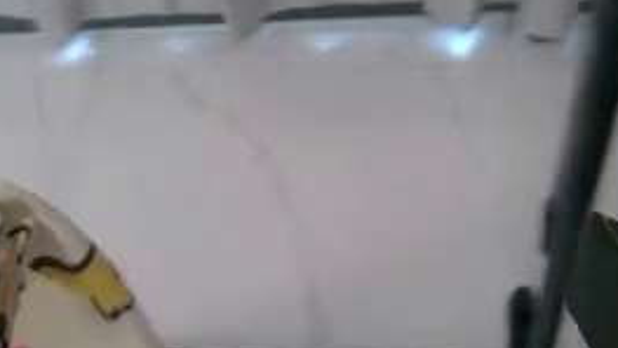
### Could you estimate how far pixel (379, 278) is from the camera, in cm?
Roughly 116.0 cm from the viewpoint.

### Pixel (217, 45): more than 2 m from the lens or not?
No

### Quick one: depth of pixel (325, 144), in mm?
Estimated at 1325 mm.

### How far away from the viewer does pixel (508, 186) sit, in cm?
About 122.3 cm.

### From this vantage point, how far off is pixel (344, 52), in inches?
Roughly 56.7 in from the viewpoint.

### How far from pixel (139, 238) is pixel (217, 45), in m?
roughly 0.439 m

